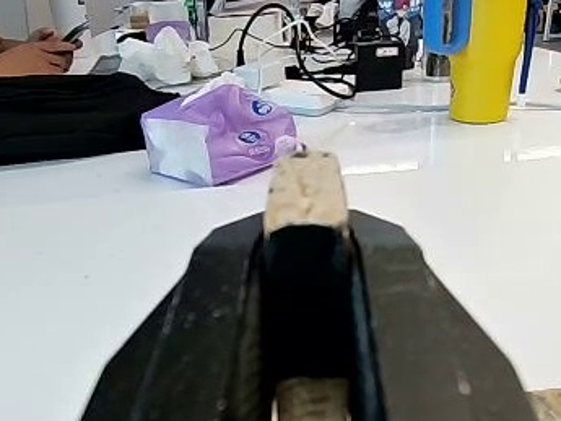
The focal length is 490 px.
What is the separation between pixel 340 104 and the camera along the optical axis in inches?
24.61

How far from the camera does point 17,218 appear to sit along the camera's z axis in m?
0.37

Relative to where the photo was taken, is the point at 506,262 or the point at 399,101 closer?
the point at 506,262

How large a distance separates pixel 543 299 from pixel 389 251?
215 mm

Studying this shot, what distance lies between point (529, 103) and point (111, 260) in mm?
497

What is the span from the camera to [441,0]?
50.8 cm

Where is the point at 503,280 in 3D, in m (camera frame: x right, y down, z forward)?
(0.123, 0.038, 0.267)

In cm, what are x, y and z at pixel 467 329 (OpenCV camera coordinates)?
(2.4, 1.5, 6.2)

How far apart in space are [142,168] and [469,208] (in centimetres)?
28.4

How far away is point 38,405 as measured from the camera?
214 mm

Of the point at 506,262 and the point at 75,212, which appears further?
the point at 75,212

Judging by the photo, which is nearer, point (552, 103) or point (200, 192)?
point (200, 192)

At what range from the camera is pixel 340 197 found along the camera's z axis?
0.08 meters

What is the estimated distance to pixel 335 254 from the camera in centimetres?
7.4

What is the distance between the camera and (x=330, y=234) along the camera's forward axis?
0.07 meters

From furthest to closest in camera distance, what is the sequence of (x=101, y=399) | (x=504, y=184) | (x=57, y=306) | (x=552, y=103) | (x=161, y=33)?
(x=161, y=33)
(x=552, y=103)
(x=504, y=184)
(x=57, y=306)
(x=101, y=399)

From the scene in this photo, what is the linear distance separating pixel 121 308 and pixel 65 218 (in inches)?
5.19

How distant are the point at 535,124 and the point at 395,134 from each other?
0.481 ft

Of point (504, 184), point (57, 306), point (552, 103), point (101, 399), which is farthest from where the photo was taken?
point (552, 103)

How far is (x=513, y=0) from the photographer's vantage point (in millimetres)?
493

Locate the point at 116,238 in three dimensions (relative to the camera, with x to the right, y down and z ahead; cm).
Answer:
(-11.0, 1.8, 33.8)

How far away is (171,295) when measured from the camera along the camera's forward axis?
0.232 feet

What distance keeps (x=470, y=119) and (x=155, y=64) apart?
502 mm
